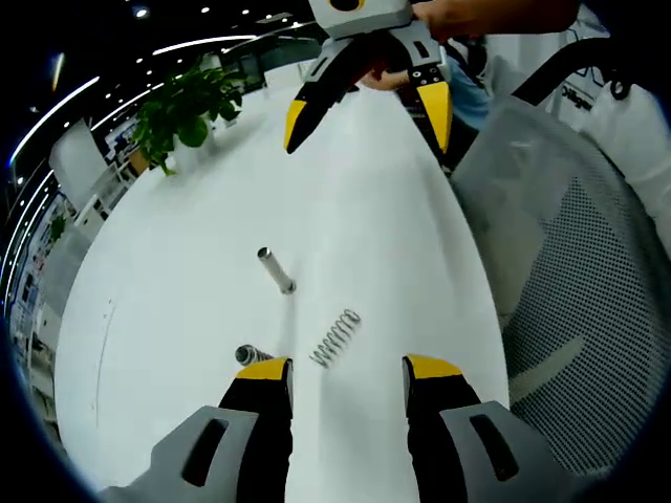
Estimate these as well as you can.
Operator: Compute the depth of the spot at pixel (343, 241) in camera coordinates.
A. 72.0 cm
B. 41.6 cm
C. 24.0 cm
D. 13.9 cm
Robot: C
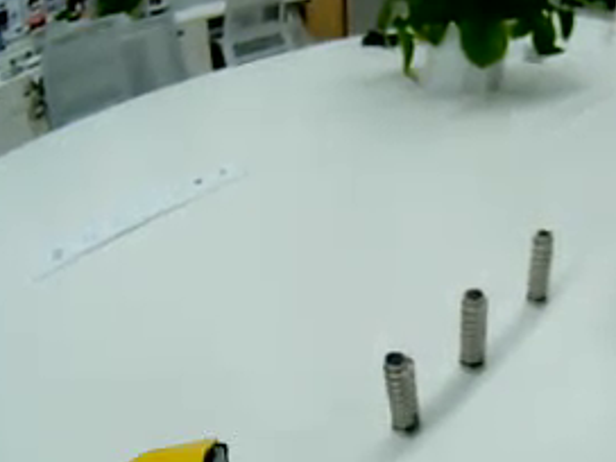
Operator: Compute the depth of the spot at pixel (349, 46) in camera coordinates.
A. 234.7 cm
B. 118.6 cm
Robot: B
